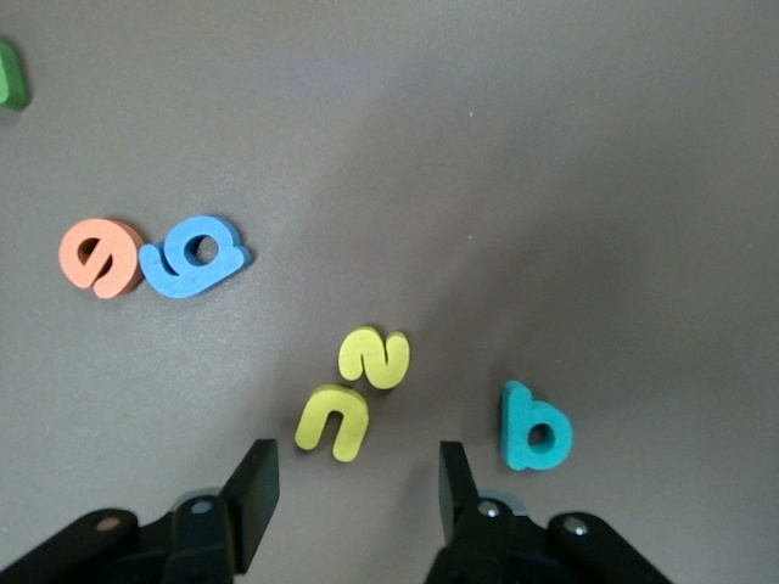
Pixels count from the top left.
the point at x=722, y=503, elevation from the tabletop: 0.0 centimeters
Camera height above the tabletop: 17.3 centimeters
